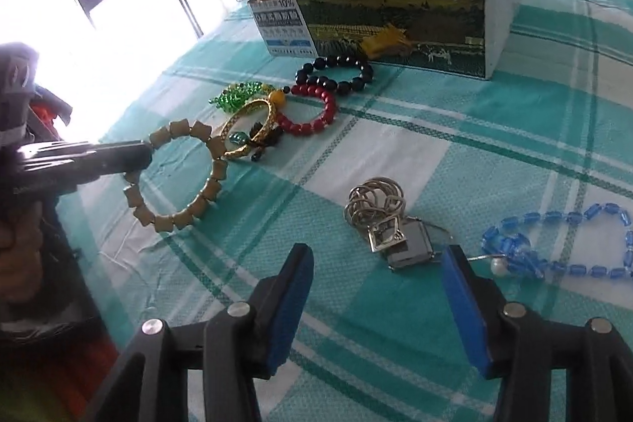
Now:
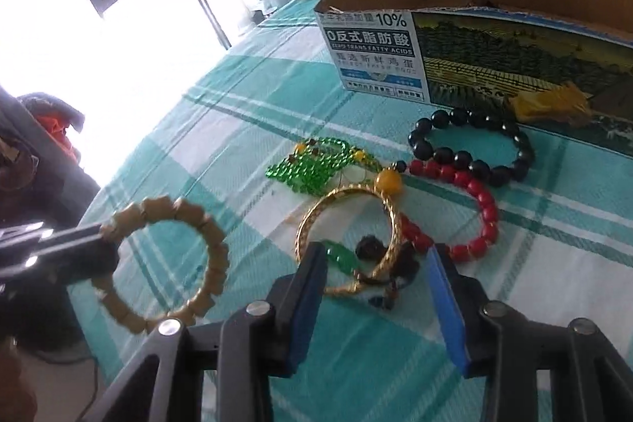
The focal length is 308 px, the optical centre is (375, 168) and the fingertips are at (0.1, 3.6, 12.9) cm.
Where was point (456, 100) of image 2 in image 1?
[331, 51]
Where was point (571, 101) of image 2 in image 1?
[394, 37]
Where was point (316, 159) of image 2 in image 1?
[239, 91]
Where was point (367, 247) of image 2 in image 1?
[255, 128]
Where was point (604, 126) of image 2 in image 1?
[424, 52]
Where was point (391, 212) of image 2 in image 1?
[270, 109]
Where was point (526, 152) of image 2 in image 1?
[366, 74]
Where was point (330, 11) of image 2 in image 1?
[256, 2]
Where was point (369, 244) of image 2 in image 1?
[256, 127]
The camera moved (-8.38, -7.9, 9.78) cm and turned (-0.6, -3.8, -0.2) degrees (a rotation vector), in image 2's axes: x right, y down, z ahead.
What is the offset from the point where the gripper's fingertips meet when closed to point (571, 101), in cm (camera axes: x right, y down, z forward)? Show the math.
Match in image 1: (394, 37)
Lens distortion: too large to triangulate
Depth by eye ≈ 15.6 cm
Right of the camera ≈ 11.9 cm
Down from the camera ≈ -4.0 cm
From the fingertips = (right, down, depth) − fingertips = (11.9, -4.0, 15.6) − (0.1, 3.6, 12.9) = (11.8, -7.6, 2.7) cm
Between the fingers? no
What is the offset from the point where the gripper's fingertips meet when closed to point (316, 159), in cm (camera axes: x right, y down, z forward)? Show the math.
Match in image 1: (239, 91)
Lens distortion: too large to triangulate
Depth by eye ≈ 20.4 cm
Right of the camera = (x − centre x) × depth ÷ focal length = (316 − 375) × 20.4 ÷ 308 = -3.9 cm
Down from the camera = (y − centre y) × depth ÷ focal length = (159 − 168) × 20.4 ÷ 308 = -0.6 cm
From the fingertips = (right, down, depth) − fingertips = (-3.9, -0.6, 20.4) − (0.1, 3.6, 12.9) = (-4.0, -4.2, 7.5) cm
Between the fingers? no
